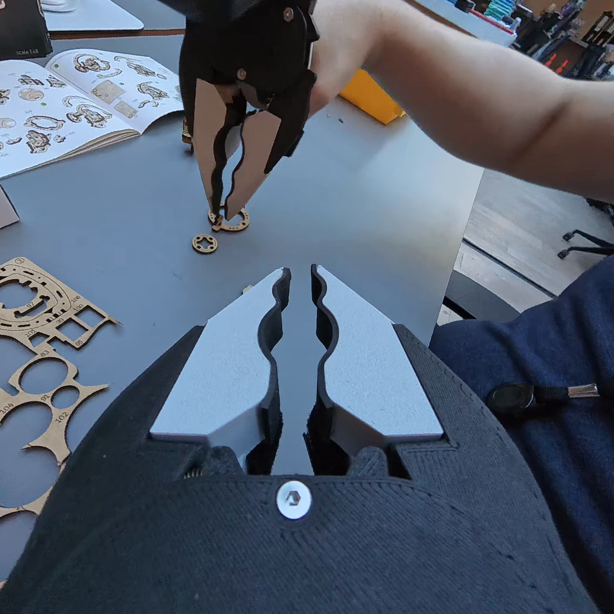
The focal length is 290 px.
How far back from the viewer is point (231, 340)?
0.295 feet

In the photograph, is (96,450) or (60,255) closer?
(96,450)

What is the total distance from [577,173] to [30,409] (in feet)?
1.510

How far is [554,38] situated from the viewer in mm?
2932

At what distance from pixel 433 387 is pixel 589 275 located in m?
0.286

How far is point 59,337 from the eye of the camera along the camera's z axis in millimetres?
182

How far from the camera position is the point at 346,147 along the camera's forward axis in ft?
1.502

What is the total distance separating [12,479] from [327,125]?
54.4 cm

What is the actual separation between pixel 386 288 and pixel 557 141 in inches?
8.00

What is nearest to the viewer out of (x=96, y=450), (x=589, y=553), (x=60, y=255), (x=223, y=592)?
(x=223, y=592)

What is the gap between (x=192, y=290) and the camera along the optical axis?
0.767 ft

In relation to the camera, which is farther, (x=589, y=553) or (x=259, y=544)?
(x=589, y=553)

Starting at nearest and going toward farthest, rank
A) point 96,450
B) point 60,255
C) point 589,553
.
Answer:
point 96,450 → point 589,553 → point 60,255

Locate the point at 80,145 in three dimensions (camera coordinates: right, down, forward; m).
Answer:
(-0.213, -0.151, 0.266)

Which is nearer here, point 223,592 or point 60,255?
point 223,592

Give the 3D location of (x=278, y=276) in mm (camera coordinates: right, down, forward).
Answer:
(-12, -13, 122)

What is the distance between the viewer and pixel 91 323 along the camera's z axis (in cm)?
19.5

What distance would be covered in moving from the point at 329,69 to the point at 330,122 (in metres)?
0.310

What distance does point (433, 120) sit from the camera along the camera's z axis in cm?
27.4

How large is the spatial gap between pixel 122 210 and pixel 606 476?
1.270 ft

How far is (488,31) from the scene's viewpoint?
1750 mm

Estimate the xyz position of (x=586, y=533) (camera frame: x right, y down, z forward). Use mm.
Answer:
(154, 125, 169)

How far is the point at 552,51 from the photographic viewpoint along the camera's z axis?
10.679 ft
